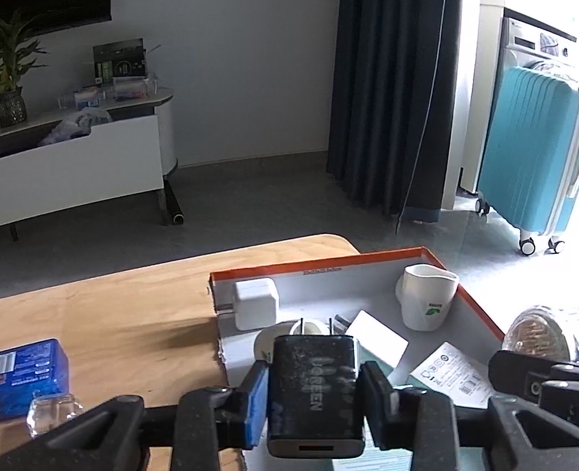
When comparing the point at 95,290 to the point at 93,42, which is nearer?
the point at 95,290

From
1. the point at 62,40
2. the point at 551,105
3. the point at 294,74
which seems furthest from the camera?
the point at 294,74

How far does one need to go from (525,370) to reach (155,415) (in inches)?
5.14

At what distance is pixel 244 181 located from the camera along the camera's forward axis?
1681 millimetres

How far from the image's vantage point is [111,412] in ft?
0.278

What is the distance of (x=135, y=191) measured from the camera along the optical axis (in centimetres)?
116.3

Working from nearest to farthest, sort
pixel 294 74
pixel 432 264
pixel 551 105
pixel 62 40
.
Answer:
1. pixel 432 264
2. pixel 551 105
3. pixel 62 40
4. pixel 294 74

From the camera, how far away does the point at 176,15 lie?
51.55 inches

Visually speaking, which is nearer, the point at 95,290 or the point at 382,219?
the point at 95,290

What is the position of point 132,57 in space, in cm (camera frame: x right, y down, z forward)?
(-56.4, -64.7, 128.5)

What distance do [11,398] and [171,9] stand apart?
1.431 m

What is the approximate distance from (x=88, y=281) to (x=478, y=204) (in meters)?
1.460

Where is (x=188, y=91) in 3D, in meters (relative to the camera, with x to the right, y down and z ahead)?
(-0.393, -0.565, 1.483)

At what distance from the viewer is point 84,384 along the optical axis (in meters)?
0.305

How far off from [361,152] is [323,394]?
4.470 feet

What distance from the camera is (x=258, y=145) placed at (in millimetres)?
1709

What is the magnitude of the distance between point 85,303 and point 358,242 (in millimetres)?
972

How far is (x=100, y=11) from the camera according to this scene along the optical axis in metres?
1.177

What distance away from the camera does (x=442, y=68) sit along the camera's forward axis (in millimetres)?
1113

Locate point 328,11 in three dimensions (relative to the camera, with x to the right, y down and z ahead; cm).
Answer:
(14.0, -91.3, 147.0)

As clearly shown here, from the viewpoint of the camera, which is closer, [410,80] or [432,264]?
[432,264]

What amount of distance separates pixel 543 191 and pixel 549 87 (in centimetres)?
34.7

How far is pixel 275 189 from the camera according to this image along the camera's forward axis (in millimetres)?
1620
